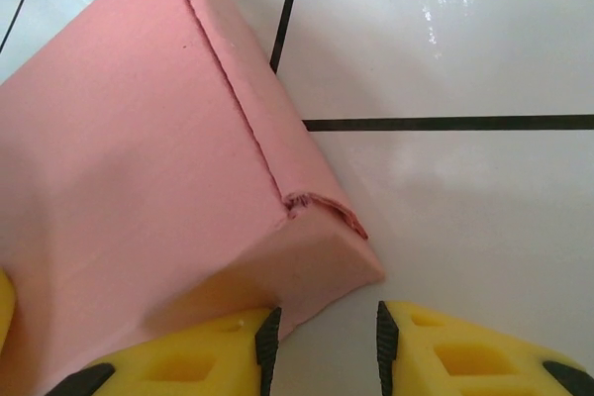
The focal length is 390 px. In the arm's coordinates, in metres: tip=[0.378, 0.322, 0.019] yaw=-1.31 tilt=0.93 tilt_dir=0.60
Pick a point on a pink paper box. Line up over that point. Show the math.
Pink paper box: at (172, 199)
Where the gripper would land: (339, 324)
Offset right in the image ≈ -0.020 m
Offset up in the image ≈ 0.024 m
Image right, in the arm's axes = (cos(yaw), sin(yaw)) = (cos(-1.31), sin(-1.31)) = (0.258, -0.966)
Image up, in the arm's axes = (-sin(yaw), cos(yaw)) = (0.966, 0.258)
Move = offset right × image right + offset up × image up = -0.020 × (0.258, -0.966) + 0.024 × (0.966, 0.258) = (0.018, 0.026) m
Goal = tip + move = (0.378, 0.322) + (0.018, 0.026) = (0.396, 0.348) m
Distance to move = √(0.018² + 0.026²) = 0.032 m
Lined up before moving (within 0.02 m)? 0.032 ≥ 0.02, so no
